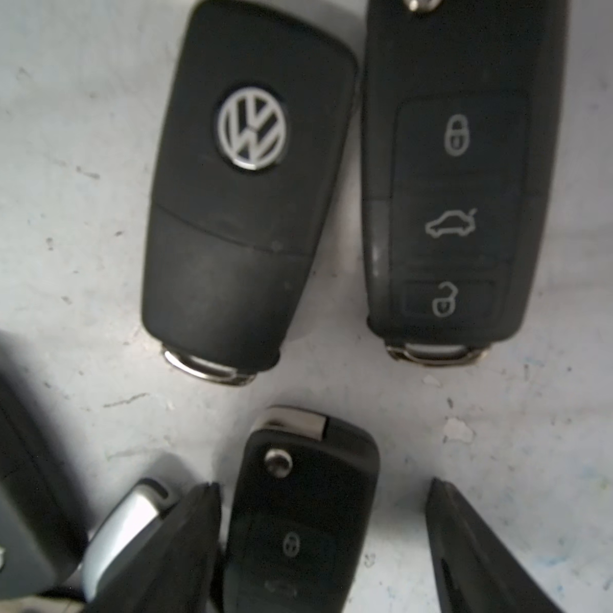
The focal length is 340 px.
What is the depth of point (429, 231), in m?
0.062
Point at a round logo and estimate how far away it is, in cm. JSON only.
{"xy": [253, 135], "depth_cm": 6.1}
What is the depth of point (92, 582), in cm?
9.0
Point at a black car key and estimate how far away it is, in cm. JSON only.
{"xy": [444, 303], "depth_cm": 6.5}
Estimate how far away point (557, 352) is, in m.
0.084
